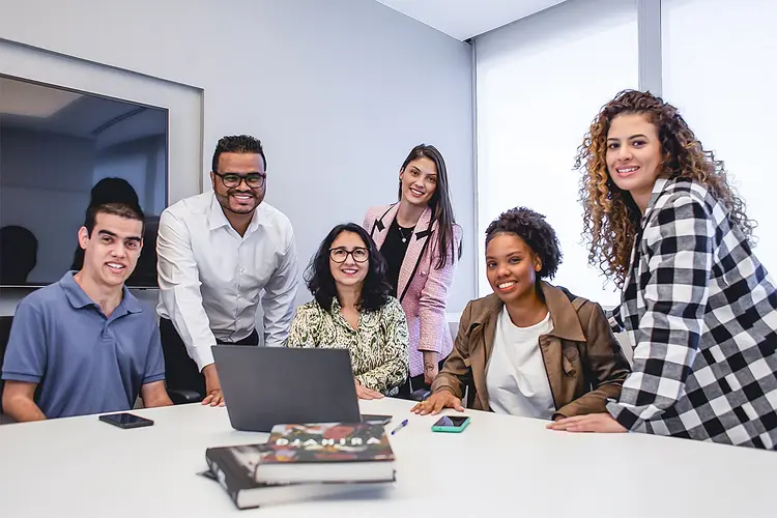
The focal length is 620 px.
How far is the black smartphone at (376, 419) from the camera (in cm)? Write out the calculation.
Edges: (361, 418), (391, 420)
True size across the view ≈ 6.9 cm
Apparent size = √((391 − 361)² + (420 − 418)²) = 30 px
Distance from the camera = focal length × true size / apparent size = 620 × 6.9 / 30 = 142.6 cm
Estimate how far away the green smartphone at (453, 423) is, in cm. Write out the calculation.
Edges: (434, 423), (468, 424)
True size across the view ≈ 7.6 cm
Apparent size = √((468 − 434)² + (424 − 423)²) = 34 px
Distance from the camera = focal length × true size / apparent size = 620 × 7.6 / 34 = 138.6 cm
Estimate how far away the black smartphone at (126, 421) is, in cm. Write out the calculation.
Edges: (100, 420), (153, 420)
True size across the view ≈ 12.1 cm
Apparent size = 153 − 100 = 53 px
Distance from the camera = focal length × true size / apparent size = 620 × 12.1 / 53 = 141.5 cm
